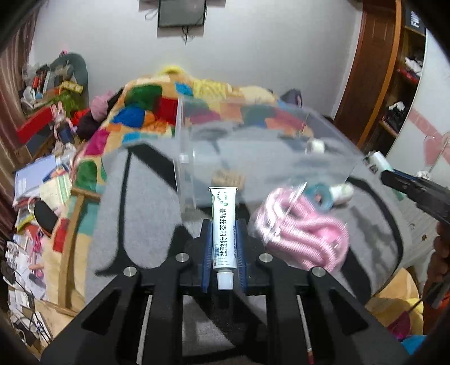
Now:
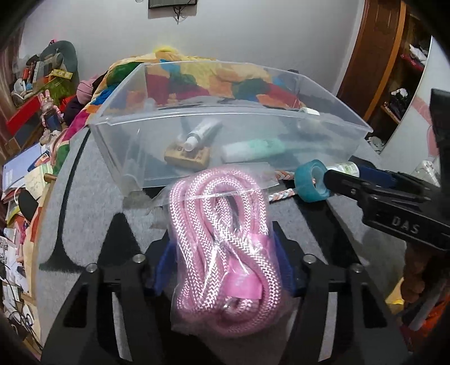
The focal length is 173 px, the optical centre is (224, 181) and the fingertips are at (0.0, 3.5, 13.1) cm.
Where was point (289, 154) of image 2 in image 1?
[299, 177]
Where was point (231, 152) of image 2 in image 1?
[259, 176]
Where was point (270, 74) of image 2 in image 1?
[275, 97]
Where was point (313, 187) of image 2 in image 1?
[318, 203]
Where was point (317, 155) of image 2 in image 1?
[321, 179]
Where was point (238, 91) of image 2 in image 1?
[247, 115]
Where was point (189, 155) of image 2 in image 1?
[232, 180]
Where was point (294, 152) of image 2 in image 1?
[303, 175]
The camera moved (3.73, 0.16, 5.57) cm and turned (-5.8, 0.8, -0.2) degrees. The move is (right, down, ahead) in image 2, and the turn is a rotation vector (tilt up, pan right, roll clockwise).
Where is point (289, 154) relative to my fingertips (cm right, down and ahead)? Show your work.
Match in image 1: (299, 177)
Lens distortion: too large to triangulate
Estimated depth ≈ 14.3 cm
Right of the camera ≈ 5.7 cm
Down from the camera ≈ -2.4 cm
From the fingertips = (right, down, depth) − fingertips = (5.7, -2.4, 14.3) − (0.0, 3.5, 13.1) = (5.7, -5.9, 1.2) cm
Between the fingers? no
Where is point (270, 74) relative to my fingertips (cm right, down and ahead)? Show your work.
Match in image 1: (275, 97)
Lens distortion: too large to triangulate
Estimated depth ≈ 22.1 cm
Right of the camera ≈ 7.0 cm
Down from the camera ≈ -16.4 cm
From the fingertips = (right, down, depth) − fingertips = (7.0, -16.4, 22.1) − (0.0, 3.5, 13.1) = (7.0, -19.9, 9.0) cm
Between the fingers? no
